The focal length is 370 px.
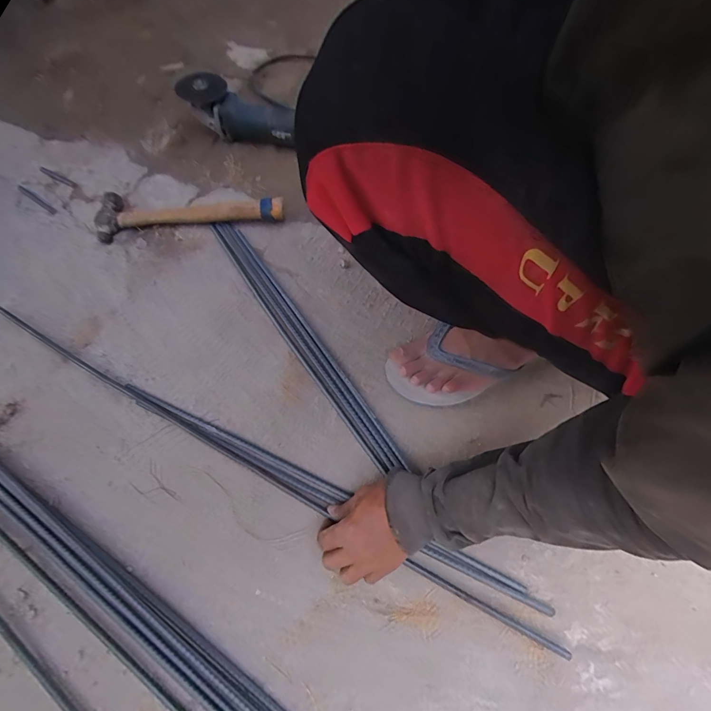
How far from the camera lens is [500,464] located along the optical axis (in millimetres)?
357

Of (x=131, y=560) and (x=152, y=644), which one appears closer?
(x=152, y=644)

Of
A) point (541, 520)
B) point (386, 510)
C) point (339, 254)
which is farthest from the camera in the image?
point (339, 254)

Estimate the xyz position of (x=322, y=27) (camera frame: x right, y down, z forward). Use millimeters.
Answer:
(-102, -1022, 1162)

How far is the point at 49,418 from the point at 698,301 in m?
0.721

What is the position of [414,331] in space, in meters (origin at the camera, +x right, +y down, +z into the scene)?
(0.092, -0.038, 0.581)

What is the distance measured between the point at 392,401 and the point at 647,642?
0.395m

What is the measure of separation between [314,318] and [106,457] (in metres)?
0.363

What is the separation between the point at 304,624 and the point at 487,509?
26.8 cm

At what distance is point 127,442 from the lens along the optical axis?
52.0 cm

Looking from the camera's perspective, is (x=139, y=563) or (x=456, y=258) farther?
(x=139, y=563)

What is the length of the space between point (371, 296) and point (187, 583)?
1.564 ft

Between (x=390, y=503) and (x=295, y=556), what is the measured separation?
16.2 cm

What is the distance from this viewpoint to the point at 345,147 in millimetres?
190

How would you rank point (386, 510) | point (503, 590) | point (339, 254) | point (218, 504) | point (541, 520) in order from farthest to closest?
point (339, 254) > point (218, 504) > point (503, 590) > point (386, 510) > point (541, 520)

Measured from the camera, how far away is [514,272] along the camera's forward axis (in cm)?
23.4

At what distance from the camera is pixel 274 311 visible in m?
0.595

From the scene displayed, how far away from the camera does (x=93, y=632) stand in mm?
423

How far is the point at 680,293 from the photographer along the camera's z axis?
179 millimetres

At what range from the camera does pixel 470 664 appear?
412mm

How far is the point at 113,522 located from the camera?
0.479 meters

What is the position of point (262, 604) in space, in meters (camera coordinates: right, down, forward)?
(-0.113, 0.303, 0.439)
